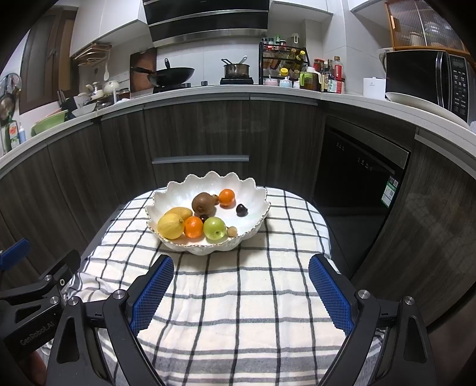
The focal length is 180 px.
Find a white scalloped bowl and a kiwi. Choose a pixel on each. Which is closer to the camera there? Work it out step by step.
White scalloped bowl: at (177, 194), depth ~ 48.5 cm
Kiwi: at (204, 202), depth ~ 43.2 cm
Comparison: 43.2 < 48.5
Closer to the camera: kiwi
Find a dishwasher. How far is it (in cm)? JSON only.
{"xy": [361, 172], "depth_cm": 55.1}
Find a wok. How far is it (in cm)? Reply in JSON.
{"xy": [175, 75], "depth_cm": 88.4}
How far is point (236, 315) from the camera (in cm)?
25.4
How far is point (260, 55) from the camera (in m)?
0.95
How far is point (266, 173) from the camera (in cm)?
104.1
